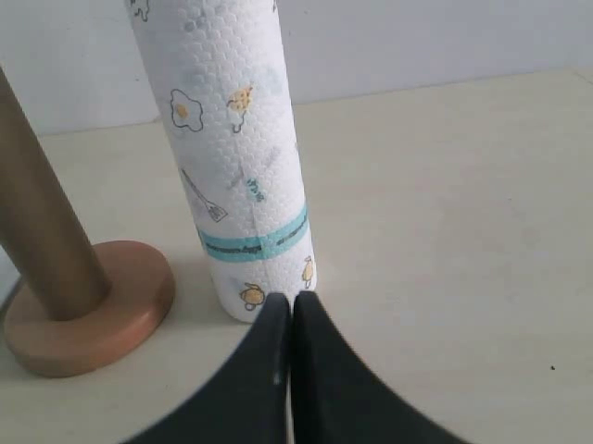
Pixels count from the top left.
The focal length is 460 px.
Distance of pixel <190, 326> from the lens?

35.4cm

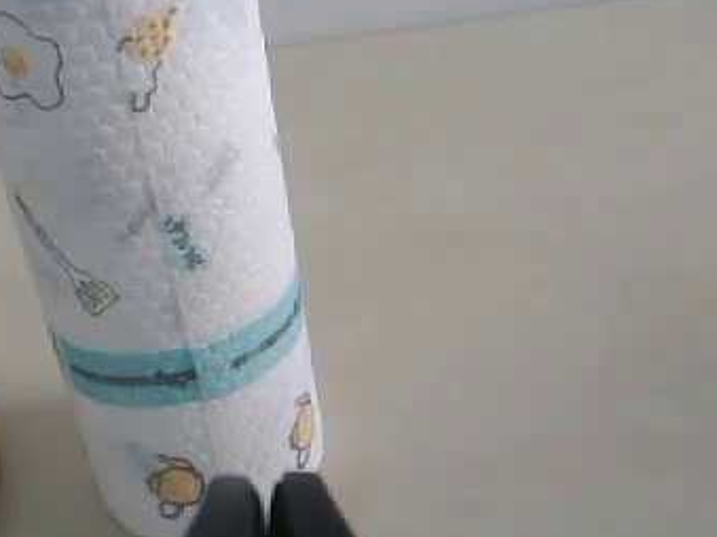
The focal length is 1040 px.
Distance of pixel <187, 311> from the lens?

29.2cm

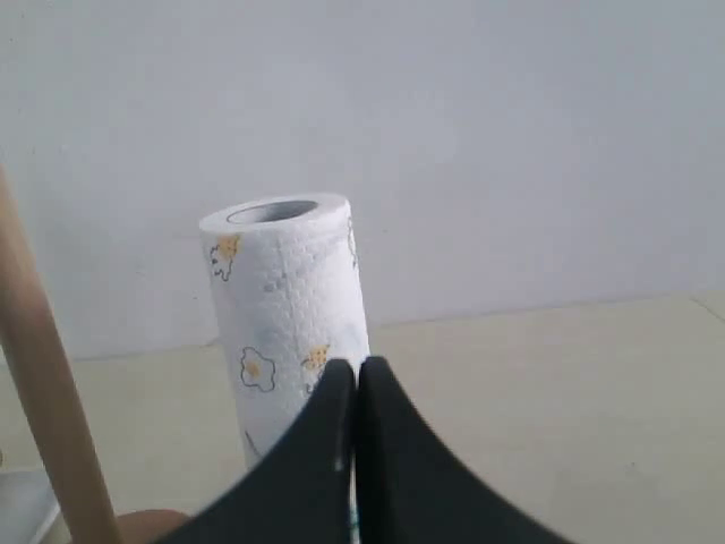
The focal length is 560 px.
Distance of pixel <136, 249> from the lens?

70.1cm

